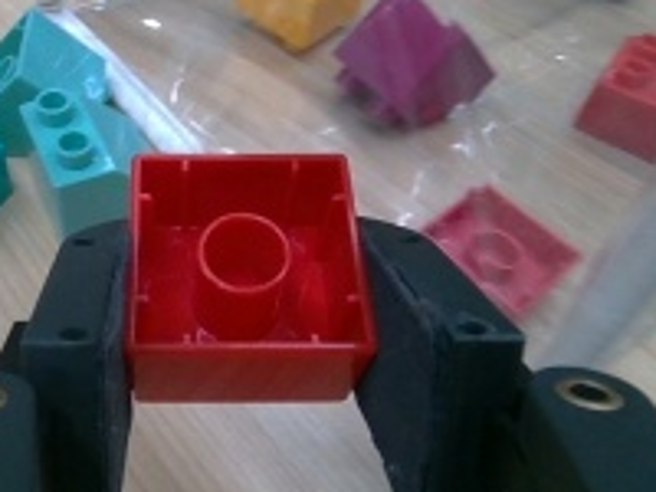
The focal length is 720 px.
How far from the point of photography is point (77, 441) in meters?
0.070

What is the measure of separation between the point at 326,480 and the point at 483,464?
88 millimetres

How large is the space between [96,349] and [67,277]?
0.055 ft

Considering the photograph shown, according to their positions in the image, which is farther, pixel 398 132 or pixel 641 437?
pixel 398 132

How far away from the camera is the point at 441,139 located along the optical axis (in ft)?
0.775

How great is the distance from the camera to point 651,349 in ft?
0.662

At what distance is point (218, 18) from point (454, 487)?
0.212 m

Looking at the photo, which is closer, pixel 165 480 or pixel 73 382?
pixel 73 382

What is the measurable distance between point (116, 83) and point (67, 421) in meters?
0.169

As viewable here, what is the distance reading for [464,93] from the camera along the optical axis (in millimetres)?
238

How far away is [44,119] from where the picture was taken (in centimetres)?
16.9

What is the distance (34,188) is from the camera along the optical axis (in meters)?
0.194

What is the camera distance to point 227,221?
9.7cm

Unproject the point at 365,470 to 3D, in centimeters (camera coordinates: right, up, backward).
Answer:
(0.8, -5.0, -16.5)

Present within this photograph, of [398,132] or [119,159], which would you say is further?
[398,132]

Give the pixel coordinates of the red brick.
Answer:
(244, 277)

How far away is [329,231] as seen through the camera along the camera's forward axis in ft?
0.364

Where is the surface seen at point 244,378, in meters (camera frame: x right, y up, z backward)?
(-0.011, -0.017, -0.092)
